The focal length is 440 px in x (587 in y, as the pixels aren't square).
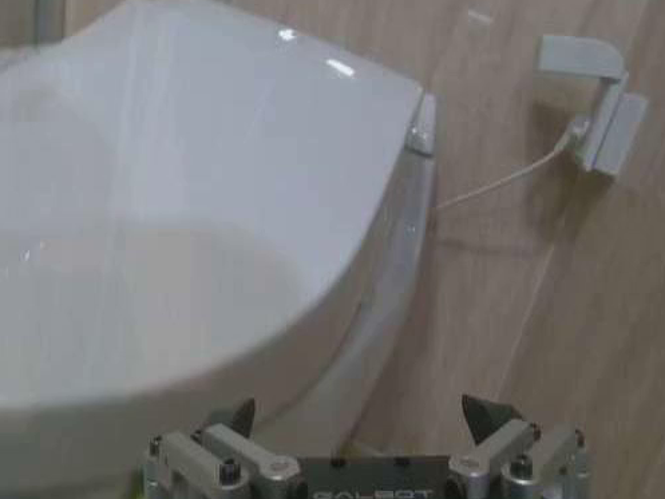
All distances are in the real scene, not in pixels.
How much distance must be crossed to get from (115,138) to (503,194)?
2.147 feet

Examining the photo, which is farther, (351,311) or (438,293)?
(438,293)

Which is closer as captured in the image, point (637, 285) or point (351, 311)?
point (351, 311)

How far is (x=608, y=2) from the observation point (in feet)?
2.340

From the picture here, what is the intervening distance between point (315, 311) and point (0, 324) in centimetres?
17.3

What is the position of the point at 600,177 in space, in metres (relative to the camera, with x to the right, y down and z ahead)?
(0.427, -0.086, 0.674)

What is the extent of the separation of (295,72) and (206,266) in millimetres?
254

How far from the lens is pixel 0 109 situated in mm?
375

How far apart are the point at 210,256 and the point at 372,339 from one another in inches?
9.13

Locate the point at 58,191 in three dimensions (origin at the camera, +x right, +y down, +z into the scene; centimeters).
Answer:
(-19.5, -3.0, 31.2)

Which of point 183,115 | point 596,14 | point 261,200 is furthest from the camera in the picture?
point 596,14

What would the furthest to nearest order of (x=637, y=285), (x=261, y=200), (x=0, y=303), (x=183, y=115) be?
(x=637, y=285), (x=183, y=115), (x=261, y=200), (x=0, y=303)

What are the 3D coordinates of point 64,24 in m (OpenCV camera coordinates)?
(-0.561, -0.353, 0.931)

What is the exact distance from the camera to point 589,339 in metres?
0.596

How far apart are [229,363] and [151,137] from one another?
21.0 cm

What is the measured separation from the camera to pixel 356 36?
0.815m

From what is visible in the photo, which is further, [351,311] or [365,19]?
[365,19]

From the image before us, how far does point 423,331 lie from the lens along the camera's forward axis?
86.9cm

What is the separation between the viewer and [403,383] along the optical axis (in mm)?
899

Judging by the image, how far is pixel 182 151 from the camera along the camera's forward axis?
37.4 cm

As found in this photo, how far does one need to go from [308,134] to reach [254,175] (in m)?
0.079

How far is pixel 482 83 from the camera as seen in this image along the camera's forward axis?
2.559ft

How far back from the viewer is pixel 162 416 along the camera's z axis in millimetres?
213
